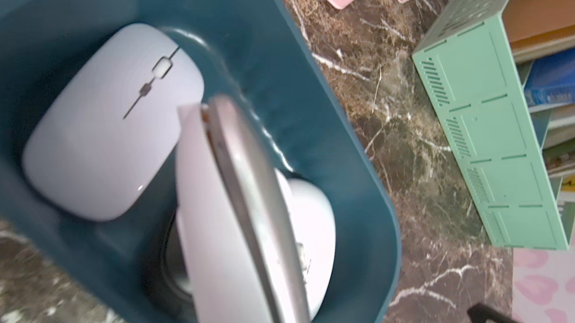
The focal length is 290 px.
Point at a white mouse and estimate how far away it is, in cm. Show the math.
Location: (101, 143)
Endpoints: (56, 204), (174, 41)
Size in the image = √((174 - 56)² + (204 - 41)²) = 201 px
Actual size ≈ 11.0 cm
Distance from the camera = focal length × actual size / size in the image = 290 × 11.0 / 201 = 15.9 cm
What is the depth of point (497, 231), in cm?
44.0
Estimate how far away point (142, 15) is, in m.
0.170
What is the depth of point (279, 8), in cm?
17.0
